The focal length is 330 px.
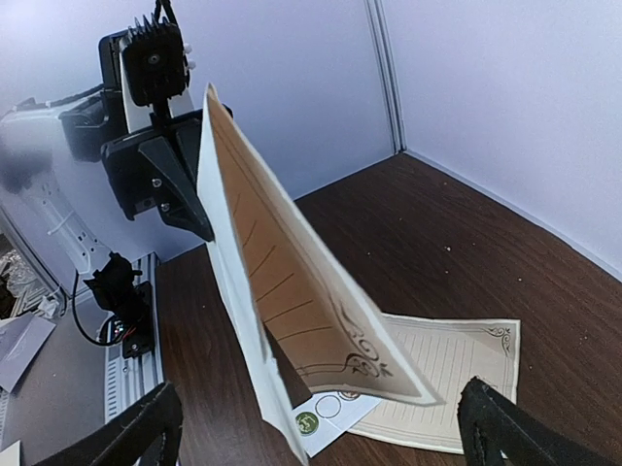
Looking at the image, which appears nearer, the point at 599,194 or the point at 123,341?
the point at 599,194

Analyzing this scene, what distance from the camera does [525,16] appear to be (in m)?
0.371

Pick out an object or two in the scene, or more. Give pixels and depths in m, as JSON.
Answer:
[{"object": "sheet", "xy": [282, 292], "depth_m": 0.127}]

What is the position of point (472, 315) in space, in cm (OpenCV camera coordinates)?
(22.5, 12.1, 42.7)

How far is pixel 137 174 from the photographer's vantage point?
20.1 cm

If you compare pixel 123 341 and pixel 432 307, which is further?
pixel 123 341

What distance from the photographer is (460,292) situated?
464mm

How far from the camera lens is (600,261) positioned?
0.415 meters

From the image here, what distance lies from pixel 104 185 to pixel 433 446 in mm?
776

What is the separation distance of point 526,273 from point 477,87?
36.1cm

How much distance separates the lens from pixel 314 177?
856 millimetres

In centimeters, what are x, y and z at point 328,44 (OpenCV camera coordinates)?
(3.2, -44.2, 69.6)

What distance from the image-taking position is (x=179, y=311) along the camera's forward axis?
1.899 feet

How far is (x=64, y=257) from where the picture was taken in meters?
0.649

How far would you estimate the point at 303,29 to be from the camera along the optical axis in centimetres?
65.5

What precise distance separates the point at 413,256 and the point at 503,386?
272 mm

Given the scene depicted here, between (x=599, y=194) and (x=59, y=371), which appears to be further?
(x=59, y=371)

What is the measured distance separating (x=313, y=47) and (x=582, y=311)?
74.7 centimetres
